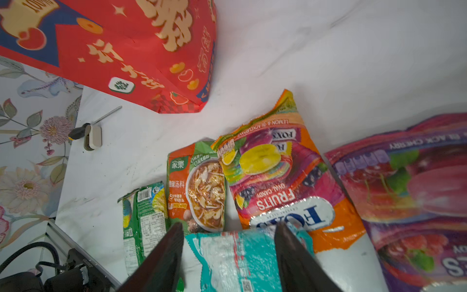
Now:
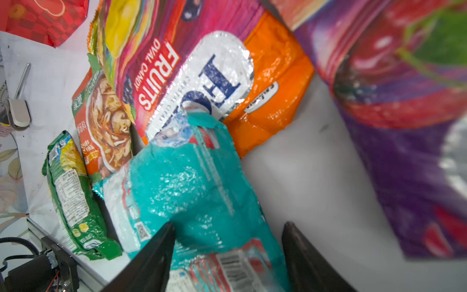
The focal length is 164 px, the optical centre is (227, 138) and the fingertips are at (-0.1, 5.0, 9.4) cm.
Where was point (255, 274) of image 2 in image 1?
out of view
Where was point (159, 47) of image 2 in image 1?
[284, 188]
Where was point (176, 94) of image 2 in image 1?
[285, 211]
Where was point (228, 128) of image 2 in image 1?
[311, 238]
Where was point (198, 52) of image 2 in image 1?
[307, 200]
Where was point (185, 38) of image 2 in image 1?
[302, 192]
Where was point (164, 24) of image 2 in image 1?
[291, 181]
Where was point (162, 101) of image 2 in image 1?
[273, 210]
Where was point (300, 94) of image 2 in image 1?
[355, 237]
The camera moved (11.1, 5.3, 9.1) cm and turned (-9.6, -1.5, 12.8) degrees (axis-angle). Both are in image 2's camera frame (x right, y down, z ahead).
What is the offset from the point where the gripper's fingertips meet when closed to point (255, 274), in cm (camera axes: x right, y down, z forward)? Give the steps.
In image 1: out of view, so can't triangulate
Depth ≈ 7.9 cm
Right of the camera ≈ 1.3 cm
Down from the camera ≈ 6.1 cm
From the fingertips = (right, down, depth) − fingertips = (1.3, 6.1, 7.9) − (-0.1, 5.0, 9.4) = (1.4, 1.1, -1.5) cm
Would the fingertips close on that exact spot? yes
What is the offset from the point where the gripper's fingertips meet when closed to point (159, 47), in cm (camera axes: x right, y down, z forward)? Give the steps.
In image 1: (284, 188)
Lens distortion: small
Corrected for the turn = (284, 188) rotated by (9.6, 1.5, -12.8) degrees = (294, 146)
Parallax in x = 294 − 159 = 135 px
Pixels from centre = 294 − 227 = 67 px
Depth = (focal length × move right − pixels from centre × move ahead) ÷ parallax = (164 × 11.1 − 67 × 9.1) ÷ 135 = (1820.4 − 609.7) ÷ 135 = 1210.7 ÷ 135 = 9.0 cm
Right of the camera ≈ -3.7 cm
Down from the camera ≈ -4.7 cm
From the fingertips = (right, down, depth) − fingertips = (-3.7, -4.7, 9.0) − (-0.1, 5.0, 9.4) = (-3.6, -9.7, -0.4) cm
Would the fingertips close on that exact spot? no
